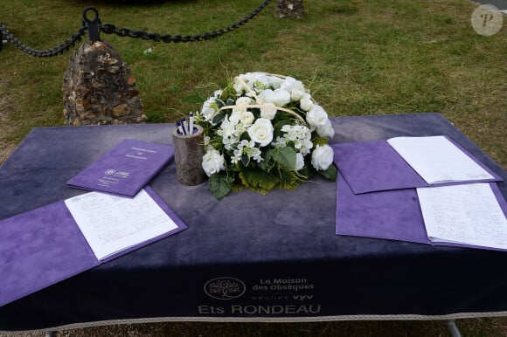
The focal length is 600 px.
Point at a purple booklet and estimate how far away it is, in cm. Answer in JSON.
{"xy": [399, 169], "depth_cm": 166.5}
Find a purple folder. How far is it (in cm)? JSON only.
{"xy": [384, 167], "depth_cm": 168.0}
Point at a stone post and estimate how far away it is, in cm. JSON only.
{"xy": [100, 88], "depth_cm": 262.0}
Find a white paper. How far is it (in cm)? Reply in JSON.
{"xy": [118, 221], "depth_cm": 150.6}
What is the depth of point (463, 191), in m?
1.56
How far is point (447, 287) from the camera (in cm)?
145.8
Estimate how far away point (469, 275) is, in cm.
143.8
